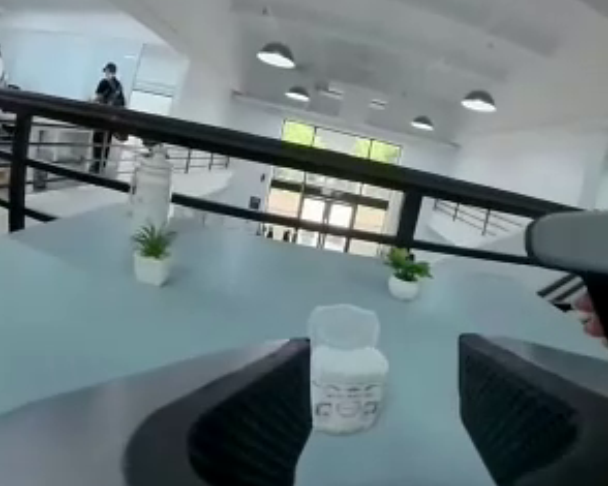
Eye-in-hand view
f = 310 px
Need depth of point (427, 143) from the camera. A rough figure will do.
6.7 m
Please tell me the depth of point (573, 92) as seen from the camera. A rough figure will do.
3.4 m
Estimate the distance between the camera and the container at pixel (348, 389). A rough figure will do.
0.3 m
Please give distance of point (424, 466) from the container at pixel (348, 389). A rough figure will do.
0.1 m
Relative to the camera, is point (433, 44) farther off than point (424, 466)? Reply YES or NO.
YES
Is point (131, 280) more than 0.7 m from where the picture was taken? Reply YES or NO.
NO
